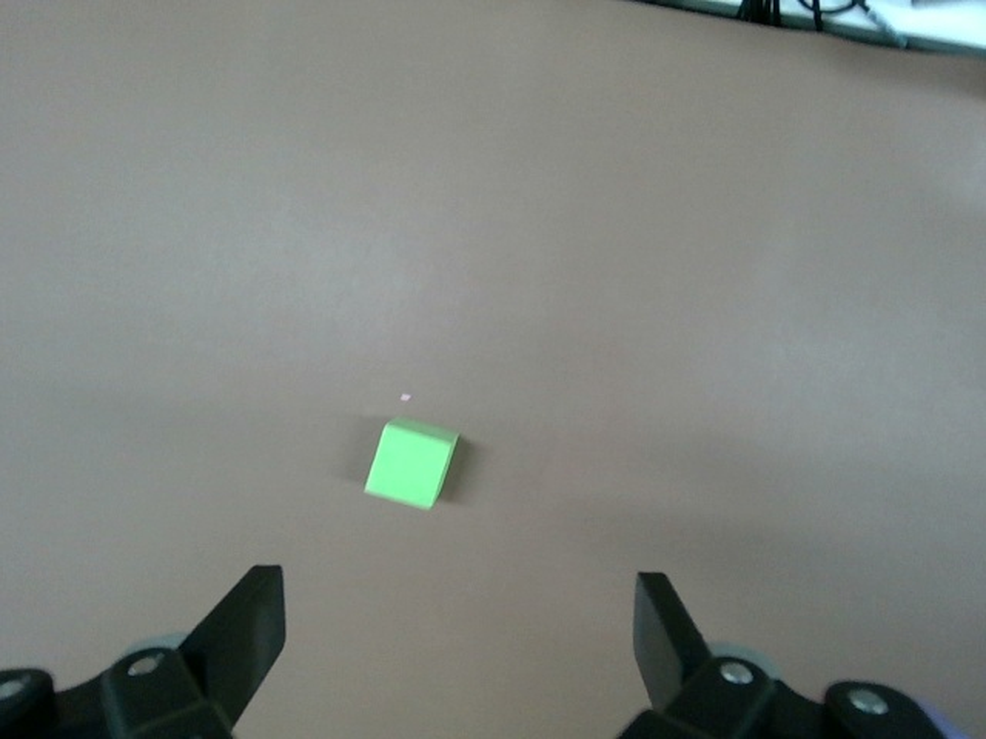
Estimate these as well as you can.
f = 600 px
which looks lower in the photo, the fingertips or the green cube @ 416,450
The fingertips
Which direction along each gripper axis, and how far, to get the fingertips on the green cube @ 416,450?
2.3 in to the left; 1.2 in down; 13.4 in forward
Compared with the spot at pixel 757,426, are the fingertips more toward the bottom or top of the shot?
Bottom
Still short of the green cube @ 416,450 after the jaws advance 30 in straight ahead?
No
